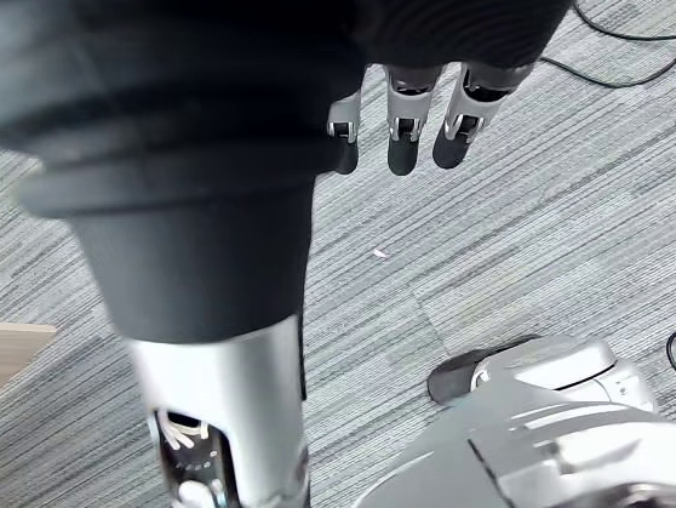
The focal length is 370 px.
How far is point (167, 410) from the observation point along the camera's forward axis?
0.214 ft

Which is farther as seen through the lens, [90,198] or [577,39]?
[577,39]

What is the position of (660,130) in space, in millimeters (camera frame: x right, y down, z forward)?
(500, -191, 548)

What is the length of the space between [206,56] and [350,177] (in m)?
0.642

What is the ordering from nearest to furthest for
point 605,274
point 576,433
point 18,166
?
point 576,433 < point 605,274 < point 18,166

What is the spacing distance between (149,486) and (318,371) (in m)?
0.391

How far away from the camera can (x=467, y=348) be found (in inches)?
23.10

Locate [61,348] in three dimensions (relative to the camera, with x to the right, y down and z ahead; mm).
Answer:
(-605, 208, 803)

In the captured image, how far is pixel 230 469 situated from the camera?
0.065 m

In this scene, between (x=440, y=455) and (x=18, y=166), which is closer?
(x=440, y=455)

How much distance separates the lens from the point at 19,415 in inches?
31.54

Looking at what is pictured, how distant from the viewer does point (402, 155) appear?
0.637 feet

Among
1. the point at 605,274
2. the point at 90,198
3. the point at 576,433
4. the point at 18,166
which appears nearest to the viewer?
the point at 90,198

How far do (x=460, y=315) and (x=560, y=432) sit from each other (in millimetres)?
467

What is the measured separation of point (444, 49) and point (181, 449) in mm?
93

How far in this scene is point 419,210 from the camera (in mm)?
629

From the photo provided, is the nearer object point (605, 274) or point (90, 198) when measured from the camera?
point (90, 198)

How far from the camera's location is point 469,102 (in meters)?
0.142

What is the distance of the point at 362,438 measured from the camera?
601 mm

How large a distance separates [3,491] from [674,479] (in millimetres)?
1156

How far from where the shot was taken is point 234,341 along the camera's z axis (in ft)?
0.199

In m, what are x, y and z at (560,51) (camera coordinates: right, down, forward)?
(0.367, -0.334, 0.595)

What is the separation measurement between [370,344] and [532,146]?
1.400 ft
